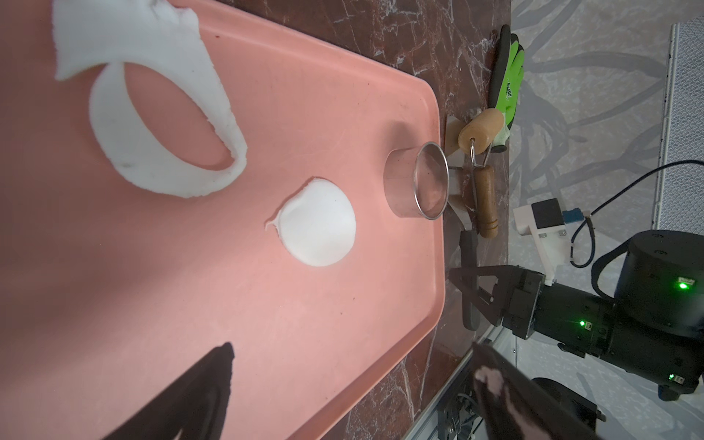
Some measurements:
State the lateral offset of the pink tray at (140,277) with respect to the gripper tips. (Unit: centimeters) For the pink tray at (140,277): 10.0 centimeters to the left.
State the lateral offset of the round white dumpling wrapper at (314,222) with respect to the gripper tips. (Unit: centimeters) For the round white dumpling wrapper at (314,222): 2.6 centimeters to the left.
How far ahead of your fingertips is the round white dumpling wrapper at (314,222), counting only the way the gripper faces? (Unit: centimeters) Looks like 9.9 centimeters.
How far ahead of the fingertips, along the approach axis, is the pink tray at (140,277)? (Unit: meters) Around 0.032 meters to go.
